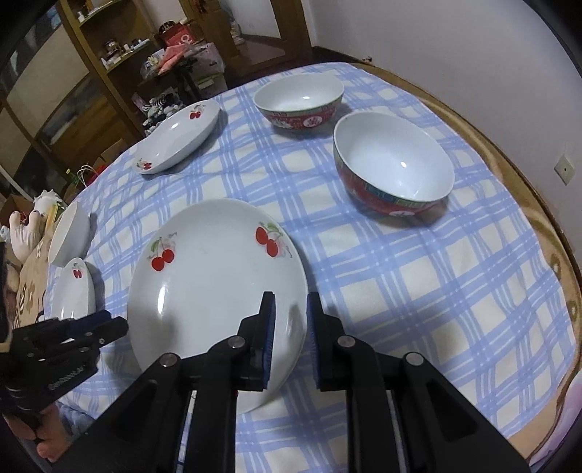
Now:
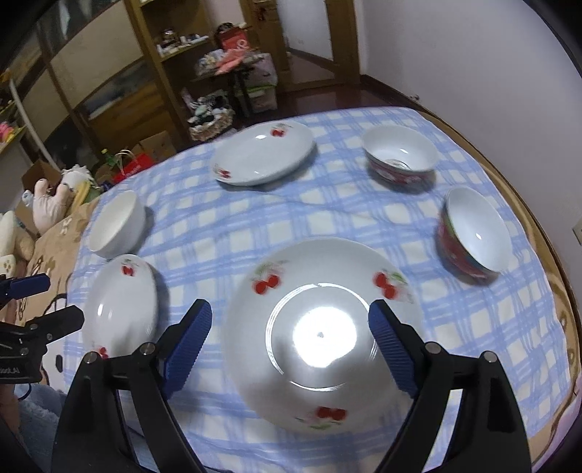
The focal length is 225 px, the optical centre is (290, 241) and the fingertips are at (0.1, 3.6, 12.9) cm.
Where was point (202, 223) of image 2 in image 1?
[124, 215]
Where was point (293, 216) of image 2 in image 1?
[190, 188]
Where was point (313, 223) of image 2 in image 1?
[205, 190]
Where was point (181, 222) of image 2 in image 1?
[111, 219]
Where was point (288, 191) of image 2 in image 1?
[194, 166]
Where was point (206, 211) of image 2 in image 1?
[127, 203]
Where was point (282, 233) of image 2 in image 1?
[179, 207]
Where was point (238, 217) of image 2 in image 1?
[147, 202]
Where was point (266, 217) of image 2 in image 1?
[167, 196]
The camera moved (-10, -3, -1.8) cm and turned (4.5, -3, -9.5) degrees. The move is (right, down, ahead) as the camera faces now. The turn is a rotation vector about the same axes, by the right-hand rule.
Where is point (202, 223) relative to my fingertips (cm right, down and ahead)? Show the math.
Match in image 1: (124, 215)
Lens distortion: too large to triangulate
Depth ~ 29.9 cm
Right of the camera ~ -12.4 cm
Down from the camera ~ -2.6 cm
Offset = (right, down, depth) - fingertips = (-12.4, -2.6, 29.9) - (0.1, 3.6, 12.9) = (-12.5, -6.2, 17.0) cm
Is that point where the fingertips would close? no
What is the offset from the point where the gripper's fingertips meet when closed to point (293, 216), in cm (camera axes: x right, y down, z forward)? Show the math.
Match in image 1: (190, 188)
Lens distortion: too large to triangulate
Depth ~ 27.0 cm
Right of the camera = (x - centre x) * depth / focal length = (293 - 290) * 27.0 / 225 = 0.4 cm
Down from the camera = (y - centre y) * depth / focal length = (216 - 241) * 27.0 / 225 = -3.0 cm
Offset = (right, down, depth) - fingertips = (0.4, -3.0, 27.0) - (0.1, 3.6, 12.9) = (0.3, -6.6, 14.1) cm
Is that point where the fingertips would close? no
